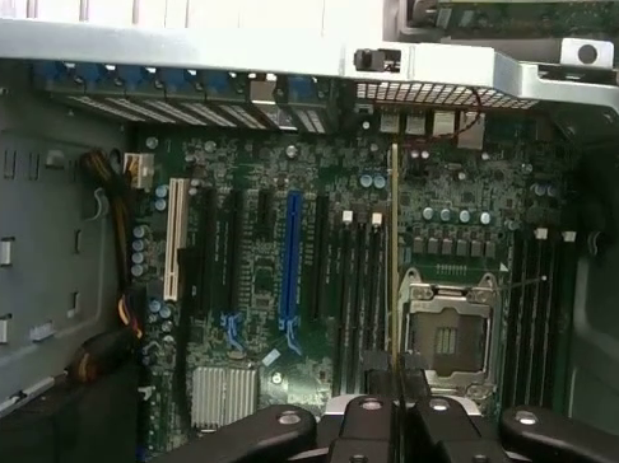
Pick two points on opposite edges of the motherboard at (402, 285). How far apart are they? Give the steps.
Physical span ≈ 29.6 cm
Edge pixels: (144, 291), (553, 282)
Span in the image = √((553 − 144)² + (291 − 282)²) = 409 px
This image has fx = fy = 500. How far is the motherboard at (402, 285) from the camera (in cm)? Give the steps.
Distance from the camera = focal length × physical span ÷ span in the image = 500 × 29.6 ÷ 409 = 36.2 cm
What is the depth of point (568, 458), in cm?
9.1
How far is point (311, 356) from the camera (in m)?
0.366
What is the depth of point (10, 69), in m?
0.234
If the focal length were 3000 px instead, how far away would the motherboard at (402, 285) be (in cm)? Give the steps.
Distance from the camera = focal length × physical span ÷ span in the image = 3000 × 29.6 ÷ 409 = 217.1 cm
